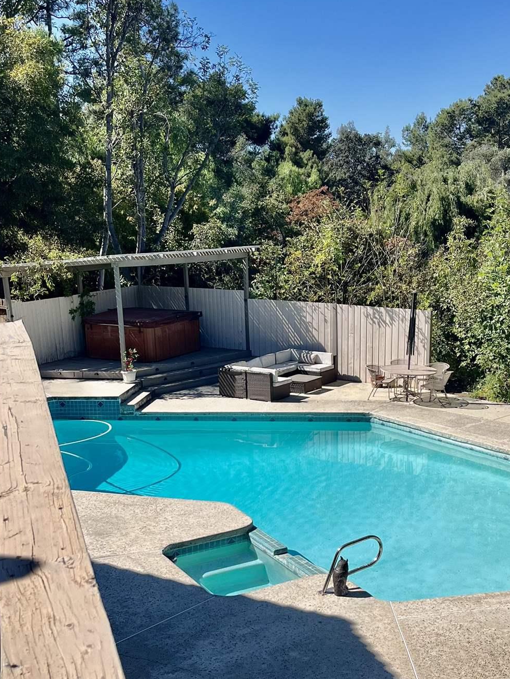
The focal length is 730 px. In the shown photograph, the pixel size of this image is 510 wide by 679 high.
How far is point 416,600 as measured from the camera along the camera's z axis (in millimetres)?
7037

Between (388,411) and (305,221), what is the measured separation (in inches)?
318

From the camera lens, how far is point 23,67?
19.4 metres

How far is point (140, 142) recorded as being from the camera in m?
22.6

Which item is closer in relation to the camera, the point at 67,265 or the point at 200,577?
the point at 200,577

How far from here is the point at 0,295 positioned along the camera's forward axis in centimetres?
2066

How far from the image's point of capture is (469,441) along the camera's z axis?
11.8m

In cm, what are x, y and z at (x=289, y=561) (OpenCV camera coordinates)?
(38, 244, 788)

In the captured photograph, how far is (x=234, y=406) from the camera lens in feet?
48.2

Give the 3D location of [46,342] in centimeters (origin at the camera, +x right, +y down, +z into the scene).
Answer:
(-499, 11, 1823)

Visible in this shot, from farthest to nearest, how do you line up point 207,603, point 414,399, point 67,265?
point 67,265
point 414,399
point 207,603

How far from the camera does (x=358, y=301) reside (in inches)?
693

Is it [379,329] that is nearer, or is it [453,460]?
[453,460]

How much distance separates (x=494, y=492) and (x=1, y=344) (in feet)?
29.5

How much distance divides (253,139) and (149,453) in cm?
3796

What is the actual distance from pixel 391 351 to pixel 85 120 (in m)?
14.1

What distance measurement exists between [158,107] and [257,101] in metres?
3.69

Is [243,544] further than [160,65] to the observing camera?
No

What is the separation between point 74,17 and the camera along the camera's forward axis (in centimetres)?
2371

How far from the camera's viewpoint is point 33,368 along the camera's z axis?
2979 millimetres

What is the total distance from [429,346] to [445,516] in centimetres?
613

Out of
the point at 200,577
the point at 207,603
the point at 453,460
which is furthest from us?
the point at 453,460

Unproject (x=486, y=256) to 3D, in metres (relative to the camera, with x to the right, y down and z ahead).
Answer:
(4.80, -1.72, 15.00)
